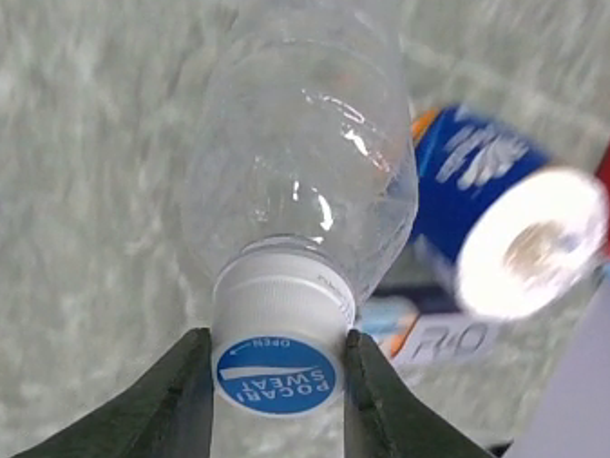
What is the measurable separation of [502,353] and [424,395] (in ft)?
0.268

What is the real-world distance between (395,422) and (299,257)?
0.220ft

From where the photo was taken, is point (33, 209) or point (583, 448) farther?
point (583, 448)

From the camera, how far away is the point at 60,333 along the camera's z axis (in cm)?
44.0

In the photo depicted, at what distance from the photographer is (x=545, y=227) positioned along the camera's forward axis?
41.1cm

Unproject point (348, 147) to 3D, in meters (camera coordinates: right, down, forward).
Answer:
(0.012, -0.023, 0.201)

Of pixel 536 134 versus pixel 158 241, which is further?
pixel 536 134

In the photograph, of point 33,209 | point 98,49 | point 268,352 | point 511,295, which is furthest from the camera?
point 511,295

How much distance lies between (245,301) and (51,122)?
0.855 ft

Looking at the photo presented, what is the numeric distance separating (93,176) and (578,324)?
479mm

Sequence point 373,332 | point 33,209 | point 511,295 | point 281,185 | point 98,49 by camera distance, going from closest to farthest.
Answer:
point 281,185 → point 98,49 → point 33,209 → point 511,295 → point 373,332

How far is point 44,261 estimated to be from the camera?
0.411 meters

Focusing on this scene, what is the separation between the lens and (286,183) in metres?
0.192

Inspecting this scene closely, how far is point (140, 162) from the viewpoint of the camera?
0.404 m

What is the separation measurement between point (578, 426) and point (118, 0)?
1.838ft

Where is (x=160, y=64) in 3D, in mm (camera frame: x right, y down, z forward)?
(-77, -87, 379)

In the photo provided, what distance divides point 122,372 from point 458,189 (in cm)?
25.1

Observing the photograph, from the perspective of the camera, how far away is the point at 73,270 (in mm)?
421

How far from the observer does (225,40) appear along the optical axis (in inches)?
15.26

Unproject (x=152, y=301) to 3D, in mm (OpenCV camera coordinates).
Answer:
(-98, 47, 457)

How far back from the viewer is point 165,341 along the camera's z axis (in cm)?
47.7

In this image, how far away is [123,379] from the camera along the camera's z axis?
1.575 feet

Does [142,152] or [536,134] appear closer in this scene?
[142,152]
